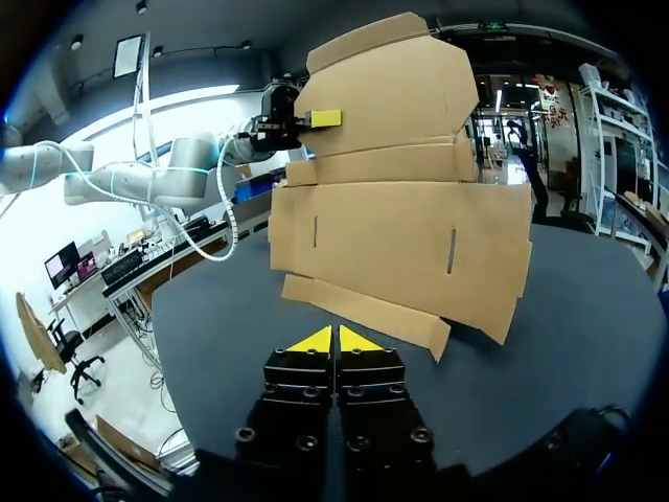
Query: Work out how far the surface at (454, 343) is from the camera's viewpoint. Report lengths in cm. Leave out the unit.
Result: 20
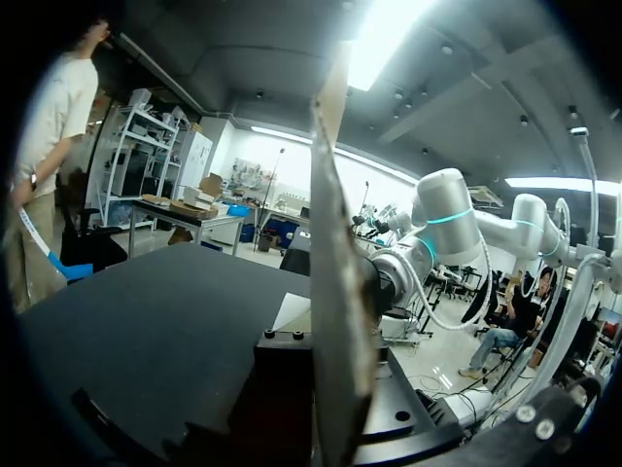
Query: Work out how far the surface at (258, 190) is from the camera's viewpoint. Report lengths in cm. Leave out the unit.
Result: 447
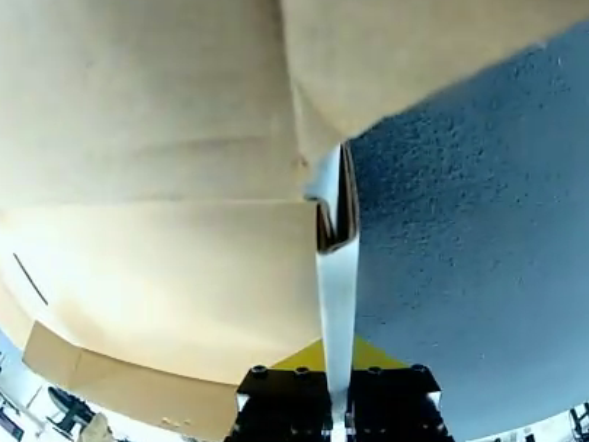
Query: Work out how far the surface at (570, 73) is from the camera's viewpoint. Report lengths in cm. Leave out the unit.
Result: 6
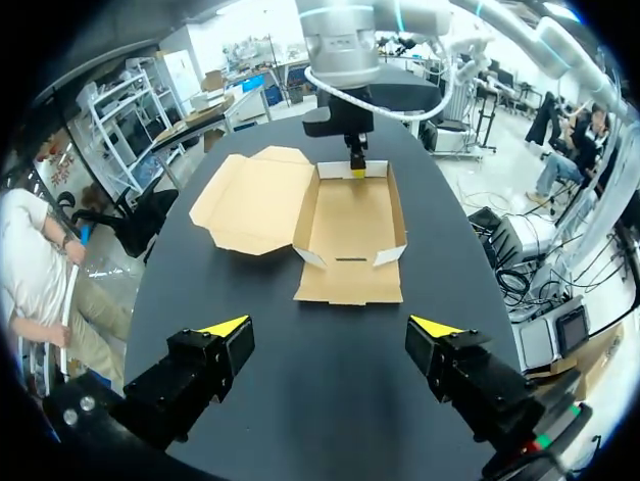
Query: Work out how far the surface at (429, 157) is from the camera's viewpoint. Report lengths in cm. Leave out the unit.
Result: 44
